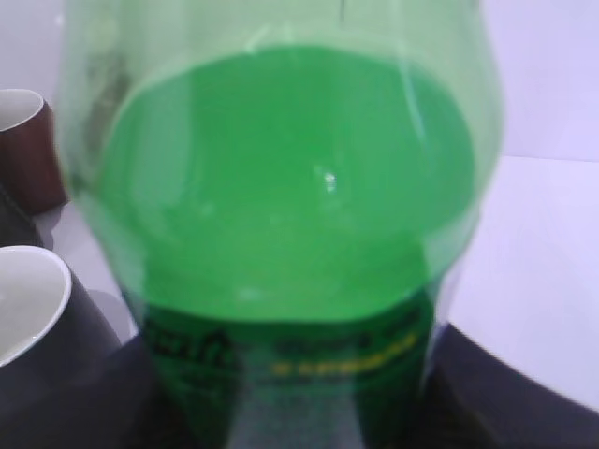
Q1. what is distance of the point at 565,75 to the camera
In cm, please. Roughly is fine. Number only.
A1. 37

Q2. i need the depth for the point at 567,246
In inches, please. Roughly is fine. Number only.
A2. 13

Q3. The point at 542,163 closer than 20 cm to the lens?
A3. No.

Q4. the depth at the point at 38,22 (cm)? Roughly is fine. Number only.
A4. 41

